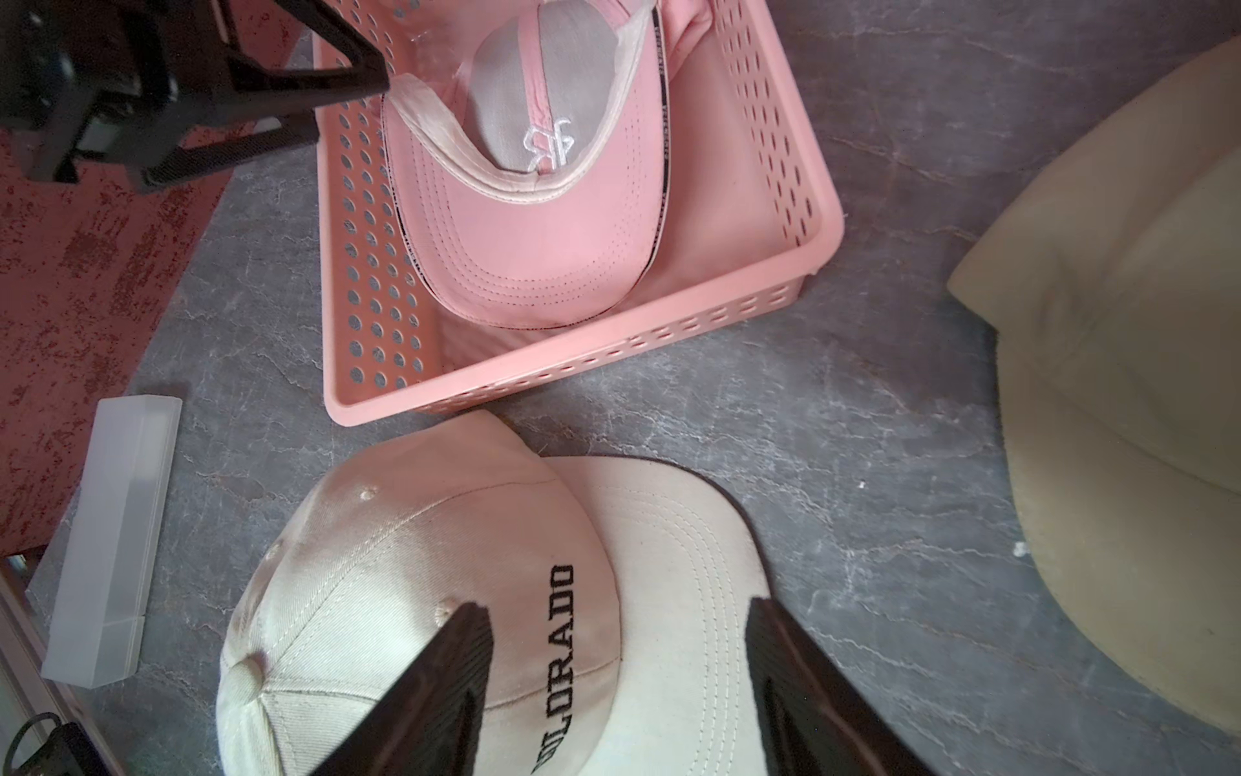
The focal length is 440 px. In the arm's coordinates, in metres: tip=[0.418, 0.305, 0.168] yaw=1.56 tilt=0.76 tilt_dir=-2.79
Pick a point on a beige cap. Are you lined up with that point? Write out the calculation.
Beige cap: pixel (1101, 276)
Going straight down, the gripper lands at: (701, 549)
Error right in the picture ≈ 0.155 m
Error up in the picture ≈ 0.100 m
Picture right, in the arm's axes = (cos(yaw), sin(yaw)) = (cos(1.56), sin(1.56)) = (0.011, 1.000)
Picture up, in the arm's axes = (-sin(yaw), cos(yaw)) = (-1.000, 0.011)
Move = error right × picture right + error up × picture up = 0.155 × (0.011, 1.000) + 0.100 × (-1.000, 0.011) = (-0.098, 0.156) m
Goal = tip + move = (0.418, 0.305) + (-0.098, 0.156) = (0.320, 0.461) m
Distance to move = √((-0.098)² + 0.156²) = 0.184 m
Lined up (within 0.02 m)? 0.184 ≥ 0.02, so no
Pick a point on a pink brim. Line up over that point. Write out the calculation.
Pink brim: pixel (519, 265)
Going straight down, the gripper lands at: (701, 549)
Error right in the picture ≈ -0.107 m
Error up in the picture ≈ 0.158 m
Picture right, in the arm's axes = (cos(yaw), sin(yaw)) = (cos(1.56), sin(1.56)) = (0.011, 1.000)
Picture up, in the arm's axes = (-sin(yaw), cos(yaw)) = (-1.000, 0.011)
Move = error right × picture right + error up × picture up = -0.107 × (0.011, 1.000) + 0.158 × (-1.000, 0.011) = (-0.159, -0.105) m
Goal = tip + move = (0.418, 0.305) + (-0.159, -0.105) = (0.259, 0.200) m
Distance to move = √((-0.159)² + (-0.105)²) = 0.191 m
Lined up already (within 0.02 m)? 0.191 ≥ 0.02, so no
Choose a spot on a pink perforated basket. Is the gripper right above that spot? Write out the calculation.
Pink perforated basket: pixel (756, 222)
Going straight down, the gripper lands at: (701, 549)
Error right in the picture ≈ 0.038 m
Error up in the picture ≈ 0.168 m
Picture right, in the arm's axes = (cos(yaw), sin(yaw)) = (cos(1.56), sin(1.56)) = (0.011, 1.000)
Picture up, in the arm's axes = (-sin(yaw), cos(yaw)) = (-1.000, 0.011)
Move = error right × picture right + error up × picture up = 0.038 × (0.011, 1.000) + 0.168 × (-1.000, 0.011) = (-0.168, 0.040) m
Goal = tip + move = (0.418, 0.305) + (-0.168, 0.040) = (0.250, 0.345) m
Distance to move = √((-0.168)² + 0.040²) = 0.173 m
Lined up (within 0.02 m)? 0.173 ≥ 0.02, so no
